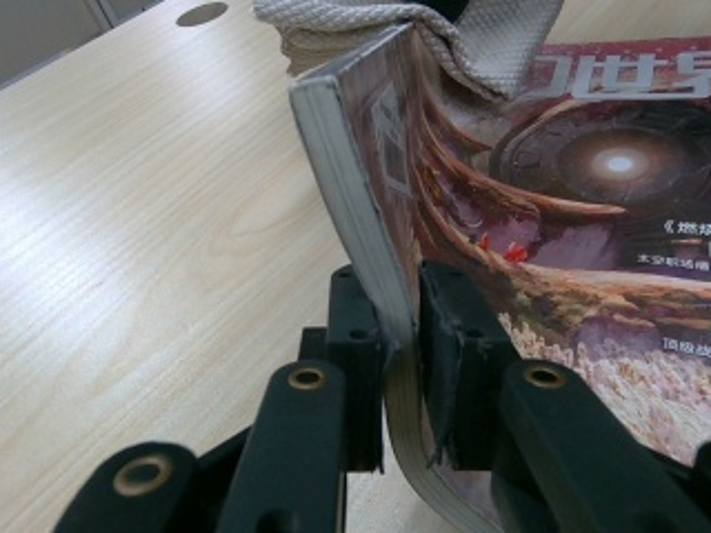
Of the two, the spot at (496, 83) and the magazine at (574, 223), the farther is the spot at (496, 83).
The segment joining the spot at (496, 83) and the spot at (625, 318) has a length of 12.2 centimeters.
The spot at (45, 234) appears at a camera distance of 25.7 centimeters.
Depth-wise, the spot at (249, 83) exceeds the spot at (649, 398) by 20.7 centimeters.
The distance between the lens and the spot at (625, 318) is 14.8 centimeters.
